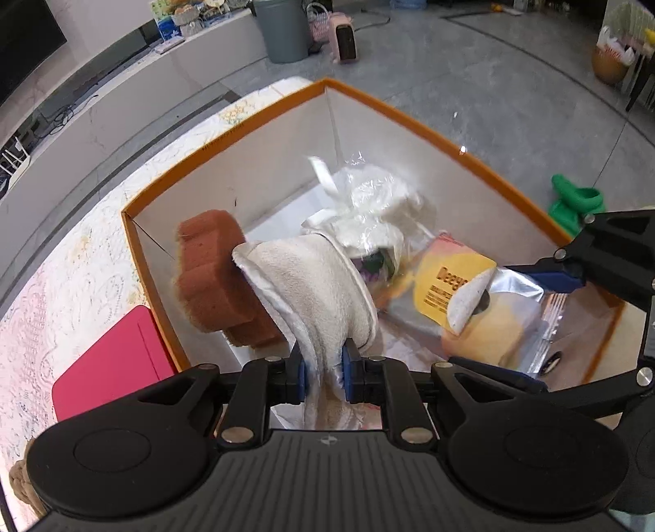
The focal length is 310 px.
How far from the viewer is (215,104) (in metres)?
1.179

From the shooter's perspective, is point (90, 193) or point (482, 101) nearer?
point (482, 101)

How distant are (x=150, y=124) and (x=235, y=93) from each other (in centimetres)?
47.4

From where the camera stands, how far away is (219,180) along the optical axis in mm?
236

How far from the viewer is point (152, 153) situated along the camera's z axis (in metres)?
1.099

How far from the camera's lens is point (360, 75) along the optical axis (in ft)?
3.635

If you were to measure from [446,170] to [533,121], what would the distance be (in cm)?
109.7

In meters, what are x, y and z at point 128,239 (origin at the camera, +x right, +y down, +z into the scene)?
(-0.135, -0.024, 0.174)

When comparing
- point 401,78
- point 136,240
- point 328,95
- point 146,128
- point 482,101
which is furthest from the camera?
point 146,128

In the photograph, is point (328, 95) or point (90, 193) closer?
point (328, 95)

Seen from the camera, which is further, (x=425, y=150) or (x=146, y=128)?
(x=146, y=128)

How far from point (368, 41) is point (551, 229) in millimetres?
1666

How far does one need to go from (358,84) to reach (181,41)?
903mm

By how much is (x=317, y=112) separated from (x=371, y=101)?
56 mm

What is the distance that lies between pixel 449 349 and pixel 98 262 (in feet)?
1.305

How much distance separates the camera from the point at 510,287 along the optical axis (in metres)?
0.140

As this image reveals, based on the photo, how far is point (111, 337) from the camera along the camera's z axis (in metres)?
0.134

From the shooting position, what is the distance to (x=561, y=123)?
0.855 metres

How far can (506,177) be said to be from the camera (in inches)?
30.45

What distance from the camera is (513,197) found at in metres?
0.162

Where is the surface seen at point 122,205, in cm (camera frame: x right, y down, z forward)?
(-28.8, -9.7, 35.0)

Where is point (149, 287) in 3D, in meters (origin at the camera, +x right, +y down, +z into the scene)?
(-0.105, 0.007, 0.157)

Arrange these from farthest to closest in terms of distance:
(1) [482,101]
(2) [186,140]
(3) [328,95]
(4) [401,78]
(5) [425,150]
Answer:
1. (4) [401,78]
2. (1) [482,101]
3. (2) [186,140]
4. (3) [328,95]
5. (5) [425,150]
